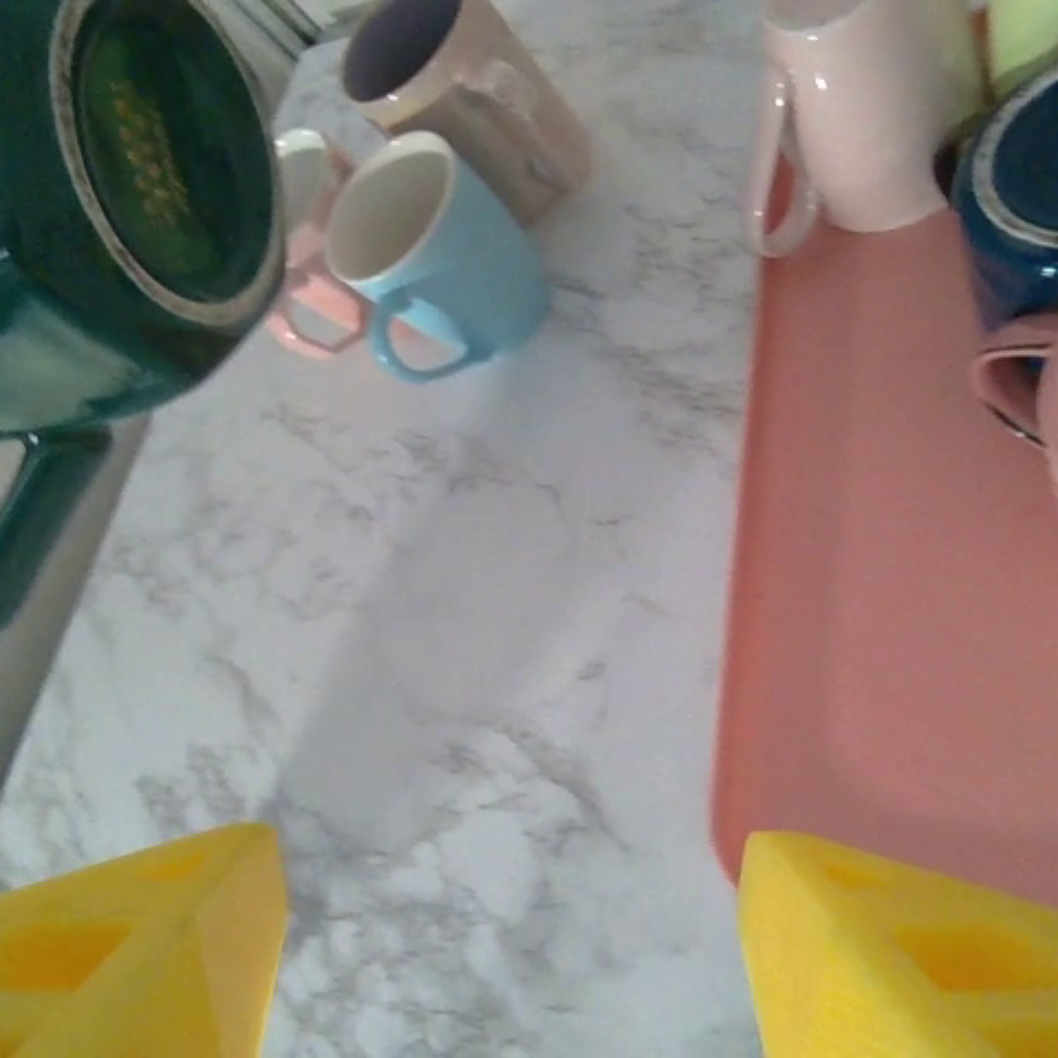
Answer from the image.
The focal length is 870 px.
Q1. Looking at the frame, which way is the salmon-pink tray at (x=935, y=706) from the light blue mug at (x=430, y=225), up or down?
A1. down

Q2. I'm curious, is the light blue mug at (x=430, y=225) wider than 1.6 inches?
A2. Yep.

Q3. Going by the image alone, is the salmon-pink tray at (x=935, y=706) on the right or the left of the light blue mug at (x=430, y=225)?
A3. right

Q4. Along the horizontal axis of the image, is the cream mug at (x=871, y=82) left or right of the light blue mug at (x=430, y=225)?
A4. right

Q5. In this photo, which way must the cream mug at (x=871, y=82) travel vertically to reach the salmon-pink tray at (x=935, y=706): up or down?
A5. down

